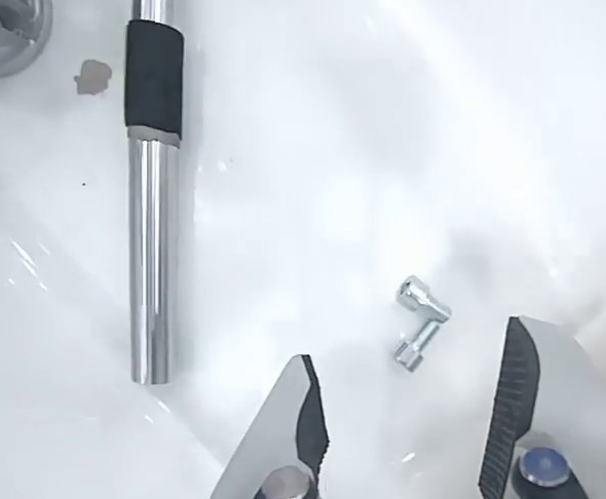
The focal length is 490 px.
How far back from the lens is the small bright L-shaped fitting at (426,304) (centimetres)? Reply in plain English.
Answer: It's roughly 19.4cm from the lens.
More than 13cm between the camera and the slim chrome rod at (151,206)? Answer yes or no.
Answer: yes
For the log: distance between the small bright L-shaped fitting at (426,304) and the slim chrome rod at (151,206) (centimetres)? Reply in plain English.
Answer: That's roughly 10.7cm.
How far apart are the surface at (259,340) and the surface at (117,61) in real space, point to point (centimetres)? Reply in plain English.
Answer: Looks like 11.6cm.
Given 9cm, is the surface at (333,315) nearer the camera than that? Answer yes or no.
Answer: no
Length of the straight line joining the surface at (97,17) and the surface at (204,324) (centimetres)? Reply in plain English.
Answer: About 11.9cm, straight-line.
